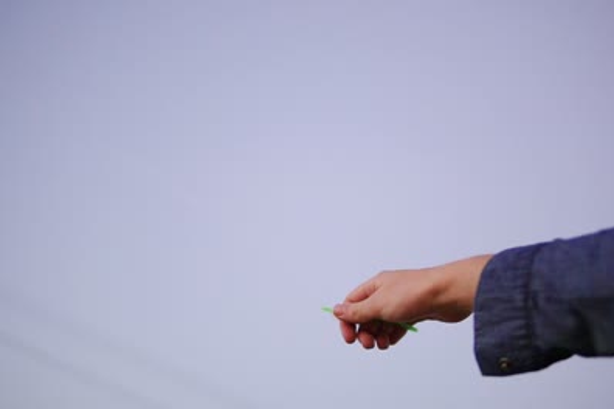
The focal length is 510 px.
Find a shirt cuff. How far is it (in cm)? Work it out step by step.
Position in the image: (507, 316)
Edge pixels: (507, 250), (507, 374)
Span in pixels = 374 - 250 = 124 px
Physical span ≈ 11.5 cm
Depth = focal length × physical span / span in pixels = 510 × 11.5 / 124 = 47.3 cm
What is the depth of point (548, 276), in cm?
43.4
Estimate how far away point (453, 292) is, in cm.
56.5
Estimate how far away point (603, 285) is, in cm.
39.5
